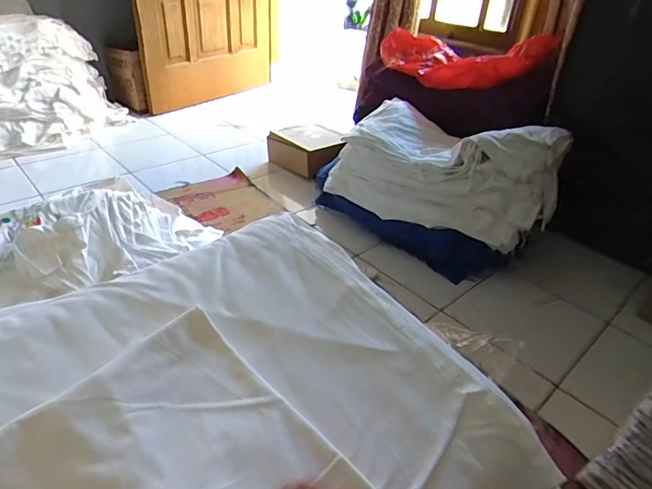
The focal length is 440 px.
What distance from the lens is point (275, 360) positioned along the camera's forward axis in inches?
19.57

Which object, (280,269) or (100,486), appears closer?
(100,486)

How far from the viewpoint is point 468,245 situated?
123.6 centimetres

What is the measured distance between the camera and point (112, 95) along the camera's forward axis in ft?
7.408

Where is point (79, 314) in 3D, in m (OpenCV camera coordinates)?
(-0.281, 0.080, 0.498)

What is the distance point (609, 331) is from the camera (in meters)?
1.119

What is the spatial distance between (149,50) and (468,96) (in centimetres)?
149.5

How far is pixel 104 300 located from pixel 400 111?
3.595ft

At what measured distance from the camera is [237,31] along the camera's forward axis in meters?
2.433

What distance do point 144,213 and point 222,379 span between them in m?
0.643

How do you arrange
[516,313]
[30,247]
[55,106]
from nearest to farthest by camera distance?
[30,247]
[516,313]
[55,106]

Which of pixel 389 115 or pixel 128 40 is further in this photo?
pixel 128 40

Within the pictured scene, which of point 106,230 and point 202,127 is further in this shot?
point 202,127

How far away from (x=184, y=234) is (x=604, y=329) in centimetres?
110.2

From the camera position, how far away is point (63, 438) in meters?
0.369

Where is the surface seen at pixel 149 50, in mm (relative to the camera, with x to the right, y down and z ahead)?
(-837, -922, 2070)

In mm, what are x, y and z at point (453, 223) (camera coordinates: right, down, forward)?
(358, -60, 1224)

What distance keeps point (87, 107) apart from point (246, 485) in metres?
2.051

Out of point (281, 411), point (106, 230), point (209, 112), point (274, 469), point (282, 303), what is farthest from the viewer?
point (209, 112)

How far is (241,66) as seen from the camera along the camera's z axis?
256.8cm

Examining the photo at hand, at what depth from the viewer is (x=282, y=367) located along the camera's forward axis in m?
0.495

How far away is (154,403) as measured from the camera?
414mm

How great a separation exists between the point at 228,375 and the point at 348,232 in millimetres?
1103
